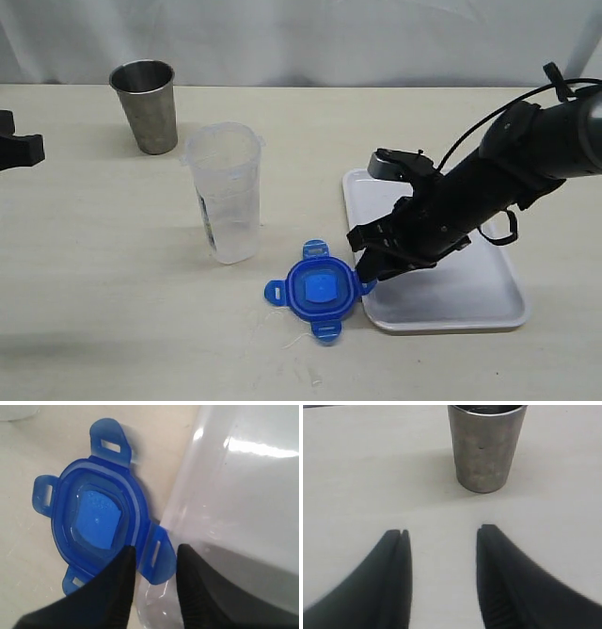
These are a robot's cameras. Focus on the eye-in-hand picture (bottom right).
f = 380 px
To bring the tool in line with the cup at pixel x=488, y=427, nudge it right.
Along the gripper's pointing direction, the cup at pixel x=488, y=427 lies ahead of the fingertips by 23.5 centimetres.
